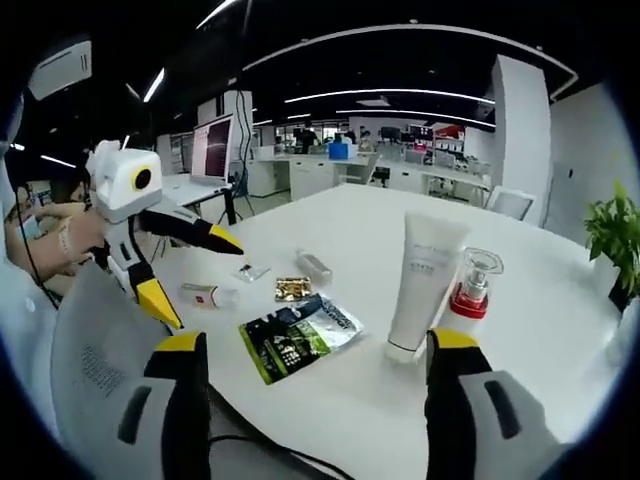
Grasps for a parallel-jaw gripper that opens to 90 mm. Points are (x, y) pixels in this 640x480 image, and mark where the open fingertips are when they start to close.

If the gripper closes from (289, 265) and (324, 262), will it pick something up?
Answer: Yes

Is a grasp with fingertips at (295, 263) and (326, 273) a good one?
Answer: No

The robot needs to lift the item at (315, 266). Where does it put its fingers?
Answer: [[294, 274], [325, 262]]

